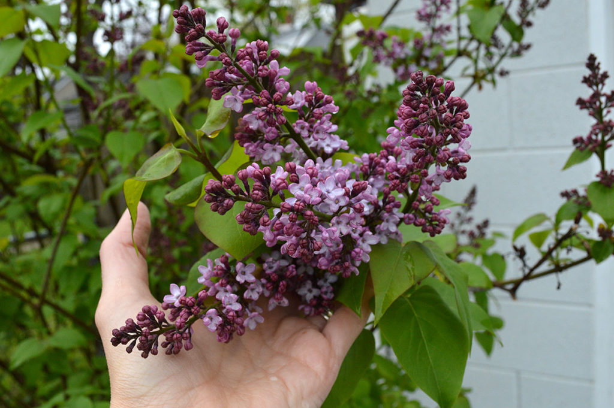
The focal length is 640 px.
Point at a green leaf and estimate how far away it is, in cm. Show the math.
Location: (456, 281)
Opposite edges: (432, 241), (469, 345)
Size in pixels = √((469 − 432)² + (345 − 241)²) = 110 px
Real size ≈ 4.7 cm
Depth = focal length × real size ÷ size in pixels = 640 × 4.7 ÷ 110 = 27.3 cm
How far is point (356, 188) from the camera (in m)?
0.24
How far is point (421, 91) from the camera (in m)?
0.24
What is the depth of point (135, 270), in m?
0.33
